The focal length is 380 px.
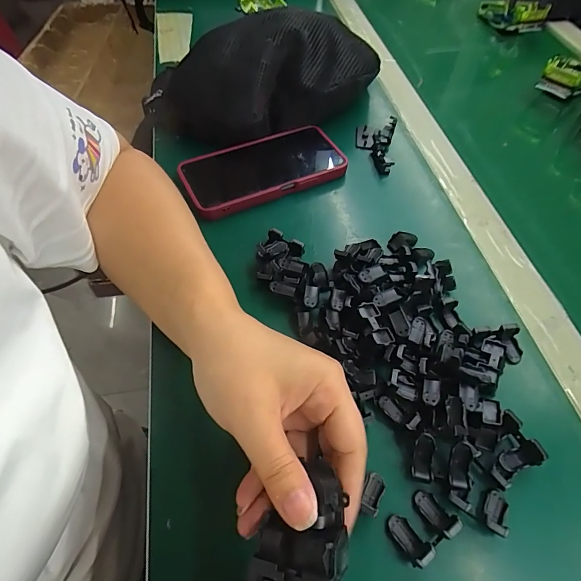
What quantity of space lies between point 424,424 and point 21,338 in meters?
0.252

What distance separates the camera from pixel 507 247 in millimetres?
357

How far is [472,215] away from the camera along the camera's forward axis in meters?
0.376

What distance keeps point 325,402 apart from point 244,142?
0.313 meters

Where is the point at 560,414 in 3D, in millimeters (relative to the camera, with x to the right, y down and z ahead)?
(193, 89, 270)

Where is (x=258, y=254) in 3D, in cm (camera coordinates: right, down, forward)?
(-2.9, -3.2, 34.5)

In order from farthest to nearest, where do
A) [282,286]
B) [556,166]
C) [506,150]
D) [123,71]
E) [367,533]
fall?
[123,71] > [506,150] > [556,166] > [282,286] > [367,533]

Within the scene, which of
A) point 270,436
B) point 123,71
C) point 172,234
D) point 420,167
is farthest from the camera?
point 123,71

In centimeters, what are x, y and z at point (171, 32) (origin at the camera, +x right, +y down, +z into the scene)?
(-18.5, -40.3, 59.7)

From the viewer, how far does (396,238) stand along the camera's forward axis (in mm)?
351

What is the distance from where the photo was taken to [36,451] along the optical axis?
20.2cm

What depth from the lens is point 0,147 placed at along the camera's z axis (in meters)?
0.192

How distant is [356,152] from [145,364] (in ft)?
2.871

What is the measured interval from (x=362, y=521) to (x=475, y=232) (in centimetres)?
27.2

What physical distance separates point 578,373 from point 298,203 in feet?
0.918

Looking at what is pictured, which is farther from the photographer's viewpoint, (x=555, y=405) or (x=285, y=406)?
(x=555, y=405)

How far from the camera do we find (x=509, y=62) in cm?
62.9

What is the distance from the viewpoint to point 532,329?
310 millimetres

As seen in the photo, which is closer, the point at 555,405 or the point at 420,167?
the point at 555,405

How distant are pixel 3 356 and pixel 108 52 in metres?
0.926

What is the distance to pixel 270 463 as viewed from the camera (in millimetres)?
175

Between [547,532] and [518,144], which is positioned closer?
[547,532]

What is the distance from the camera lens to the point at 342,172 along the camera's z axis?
16.04 inches
